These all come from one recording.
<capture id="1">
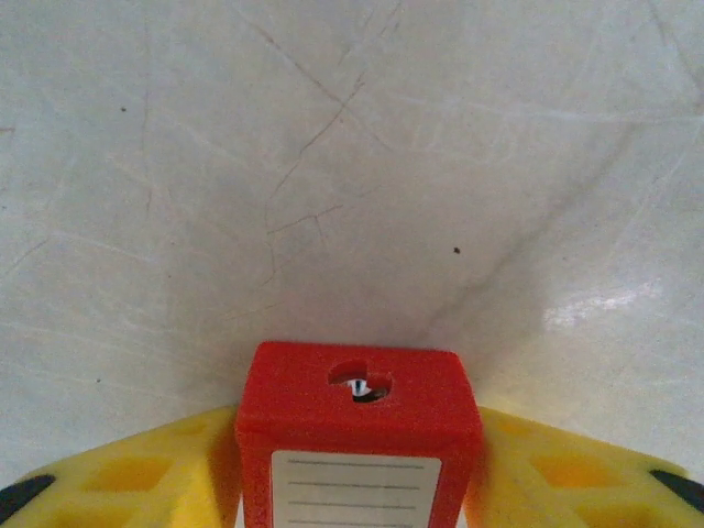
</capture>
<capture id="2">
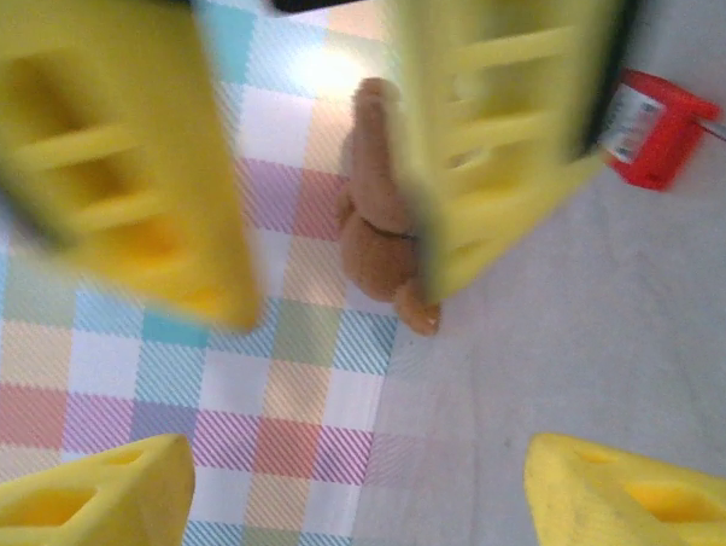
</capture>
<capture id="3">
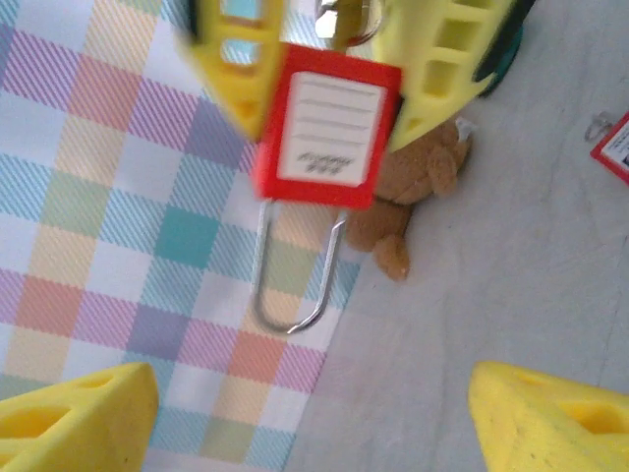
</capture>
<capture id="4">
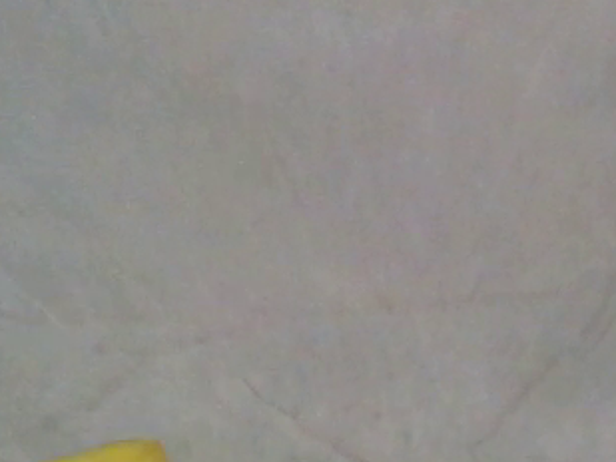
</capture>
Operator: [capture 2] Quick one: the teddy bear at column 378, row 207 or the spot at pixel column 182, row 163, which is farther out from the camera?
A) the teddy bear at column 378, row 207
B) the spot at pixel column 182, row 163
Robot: A)
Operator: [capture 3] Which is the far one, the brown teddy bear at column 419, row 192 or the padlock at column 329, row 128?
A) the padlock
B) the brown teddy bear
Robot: B)
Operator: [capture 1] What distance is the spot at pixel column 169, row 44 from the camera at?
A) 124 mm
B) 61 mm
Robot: B)
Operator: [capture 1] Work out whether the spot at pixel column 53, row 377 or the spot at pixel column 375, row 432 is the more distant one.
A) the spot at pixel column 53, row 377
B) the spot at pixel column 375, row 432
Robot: A)
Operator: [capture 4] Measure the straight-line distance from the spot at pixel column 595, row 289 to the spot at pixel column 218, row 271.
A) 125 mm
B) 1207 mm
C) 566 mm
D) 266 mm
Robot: A)
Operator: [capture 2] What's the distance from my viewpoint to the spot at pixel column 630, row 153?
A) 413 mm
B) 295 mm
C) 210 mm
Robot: C)
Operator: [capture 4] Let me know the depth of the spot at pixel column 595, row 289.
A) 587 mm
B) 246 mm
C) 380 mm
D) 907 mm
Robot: B)
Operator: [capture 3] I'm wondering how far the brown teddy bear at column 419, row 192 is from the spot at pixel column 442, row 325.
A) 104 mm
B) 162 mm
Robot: B)
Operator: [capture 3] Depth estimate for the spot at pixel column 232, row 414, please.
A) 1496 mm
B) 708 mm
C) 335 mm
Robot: B)
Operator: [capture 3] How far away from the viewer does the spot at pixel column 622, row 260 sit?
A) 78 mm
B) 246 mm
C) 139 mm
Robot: B)
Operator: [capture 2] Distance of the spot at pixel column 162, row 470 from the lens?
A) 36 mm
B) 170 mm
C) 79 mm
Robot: C)
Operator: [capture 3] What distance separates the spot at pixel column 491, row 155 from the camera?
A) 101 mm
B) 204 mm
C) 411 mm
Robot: C)
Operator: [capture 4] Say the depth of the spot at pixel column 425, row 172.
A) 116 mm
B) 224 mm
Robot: B)
